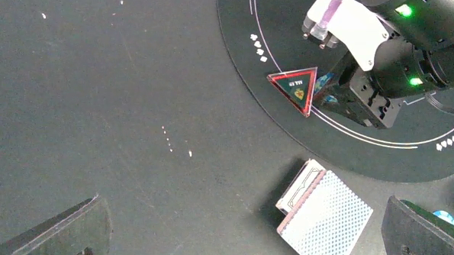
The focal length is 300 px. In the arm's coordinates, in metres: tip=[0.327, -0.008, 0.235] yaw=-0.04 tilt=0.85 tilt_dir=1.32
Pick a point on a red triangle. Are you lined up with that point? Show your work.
Red triangle: pixel (295, 85)
Where the gripper would land if lowered straight down: (196, 225)
Error right in the picture ≈ 0.111 m
Error up in the picture ≈ 0.166 m
Picture right, in the arm's axes = (cos(yaw), sin(yaw)) = (cos(-0.04), sin(-0.04)) = (0.999, -0.040)
Picture up, in the arm's axes = (-sin(yaw), cos(yaw)) = (0.040, 0.999)
Move = error right × picture right + error up × picture up = 0.111 × (0.999, -0.040) + 0.166 × (0.040, 0.999) = (0.118, 0.161) m
New position = tip + move = (0.327, -0.008) + (0.118, 0.161) = (0.445, 0.153) m
Length of the move = √(0.118² + 0.161²) = 0.200 m
Lined up (within 0.02 m)? 0.200 ≥ 0.02, so no
